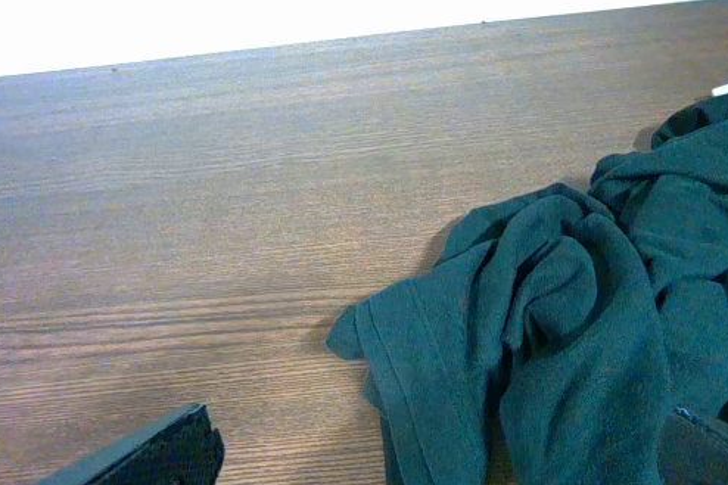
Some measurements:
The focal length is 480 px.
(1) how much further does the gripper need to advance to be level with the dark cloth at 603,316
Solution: 84 mm
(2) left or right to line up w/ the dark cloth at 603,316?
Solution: Right
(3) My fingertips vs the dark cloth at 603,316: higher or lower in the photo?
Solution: Lower
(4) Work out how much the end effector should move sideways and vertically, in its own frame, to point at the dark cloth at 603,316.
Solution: Right by 63 mm; down by 25 mm
